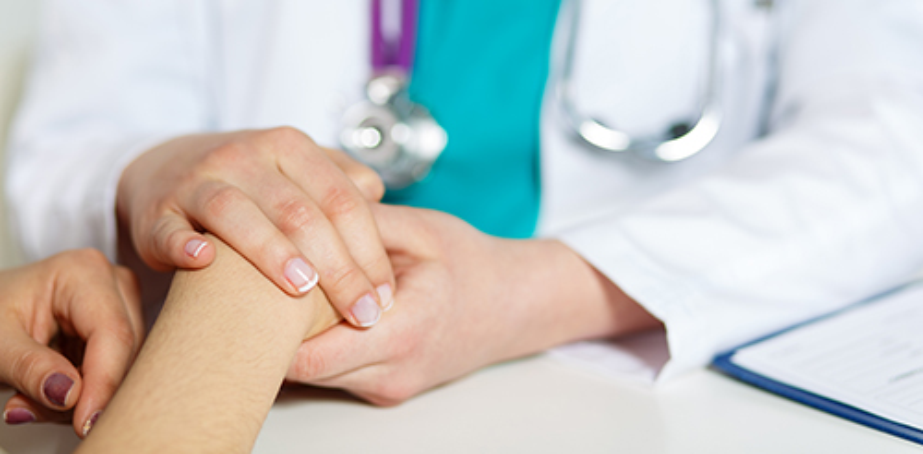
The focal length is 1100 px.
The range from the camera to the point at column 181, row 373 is 16 in.
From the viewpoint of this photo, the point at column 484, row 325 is 20 in away.
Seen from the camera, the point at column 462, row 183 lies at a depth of 28 in.
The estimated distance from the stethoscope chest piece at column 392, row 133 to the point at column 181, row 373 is 11 in.
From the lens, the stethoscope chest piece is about 26 in away.
